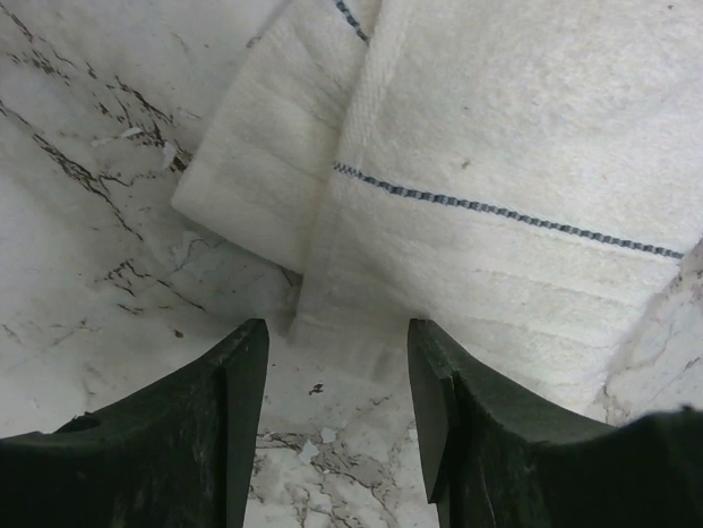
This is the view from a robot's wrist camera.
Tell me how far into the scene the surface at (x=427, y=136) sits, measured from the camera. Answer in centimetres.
Maybe 11.9 centimetres.
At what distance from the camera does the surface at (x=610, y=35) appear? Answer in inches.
Somewhere near 4.4 inches.
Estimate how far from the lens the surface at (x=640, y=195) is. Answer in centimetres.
Roughly 14.3 centimetres.
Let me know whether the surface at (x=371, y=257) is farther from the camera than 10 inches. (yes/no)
no
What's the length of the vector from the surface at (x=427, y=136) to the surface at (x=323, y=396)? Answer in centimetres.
Somewhere around 10.3 centimetres.
